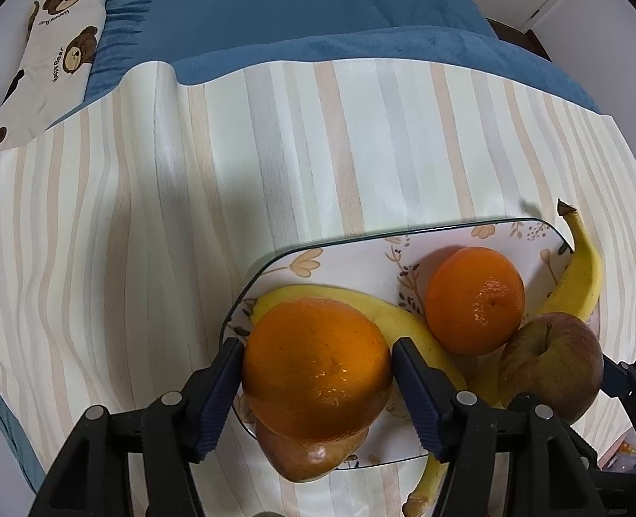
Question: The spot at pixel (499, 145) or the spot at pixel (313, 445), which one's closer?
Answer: The spot at pixel (313, 445)

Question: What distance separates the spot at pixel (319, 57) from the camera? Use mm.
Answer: Approx. 146 millimetres

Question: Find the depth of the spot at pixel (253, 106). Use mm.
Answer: Approx. 143 millimetres

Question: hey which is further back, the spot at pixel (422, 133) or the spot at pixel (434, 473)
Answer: The spot at pixel (422, 133)

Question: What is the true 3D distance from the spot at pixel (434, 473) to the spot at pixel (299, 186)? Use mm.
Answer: Approx. 182 millimetres

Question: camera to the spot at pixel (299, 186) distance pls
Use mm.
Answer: Approx. 155 millimetres

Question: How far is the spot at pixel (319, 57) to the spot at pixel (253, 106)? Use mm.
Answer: Approx. 55 millimetres

